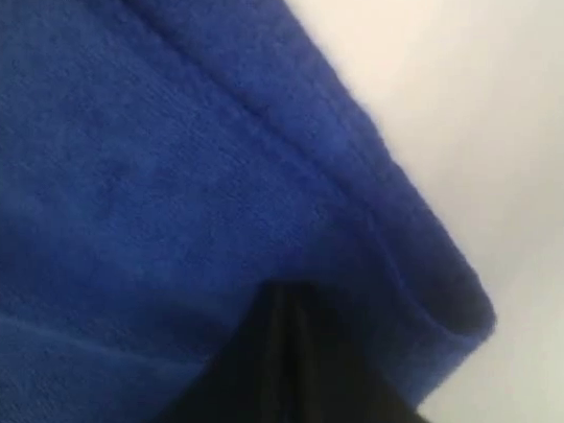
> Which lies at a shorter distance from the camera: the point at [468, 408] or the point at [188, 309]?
The point at [188, 309]
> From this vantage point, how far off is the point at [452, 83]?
4.4 inches
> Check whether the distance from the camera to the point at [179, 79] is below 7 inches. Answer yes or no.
Yes
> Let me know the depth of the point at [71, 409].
4.8 inches
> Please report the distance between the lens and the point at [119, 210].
4.3 inches
